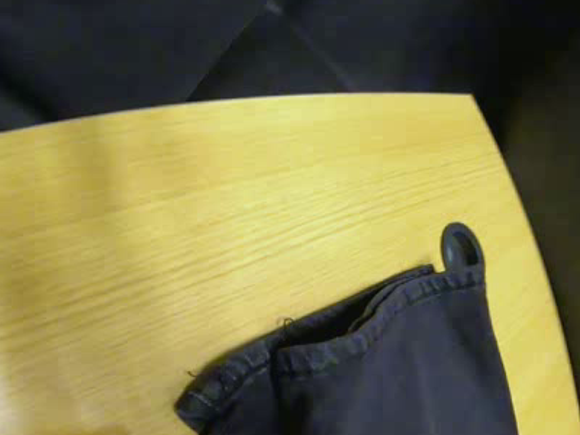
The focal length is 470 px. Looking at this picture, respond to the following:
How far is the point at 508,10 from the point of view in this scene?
41.9cm

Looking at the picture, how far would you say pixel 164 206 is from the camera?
9.34 inches

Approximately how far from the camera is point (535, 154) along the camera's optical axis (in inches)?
17.35

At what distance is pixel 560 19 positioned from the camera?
366 mm

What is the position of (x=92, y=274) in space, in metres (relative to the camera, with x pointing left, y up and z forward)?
(0.093, -0.028, 0.204)

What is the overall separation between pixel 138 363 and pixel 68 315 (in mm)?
42

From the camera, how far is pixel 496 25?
1.436ft

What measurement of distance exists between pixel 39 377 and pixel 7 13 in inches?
24.84

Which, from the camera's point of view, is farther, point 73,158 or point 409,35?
point 409,35

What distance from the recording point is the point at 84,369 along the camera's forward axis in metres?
0.184

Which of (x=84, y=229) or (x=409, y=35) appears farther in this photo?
(x=409, y=35)

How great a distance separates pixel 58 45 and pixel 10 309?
580 mm

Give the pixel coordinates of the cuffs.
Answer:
(363,331)

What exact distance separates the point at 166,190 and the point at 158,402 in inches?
4.84

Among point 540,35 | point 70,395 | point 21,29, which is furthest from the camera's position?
point 21,29

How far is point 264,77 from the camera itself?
0.660m

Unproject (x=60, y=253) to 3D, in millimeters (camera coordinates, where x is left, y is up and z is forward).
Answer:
(107, -16, 197)

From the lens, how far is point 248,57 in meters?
0.656
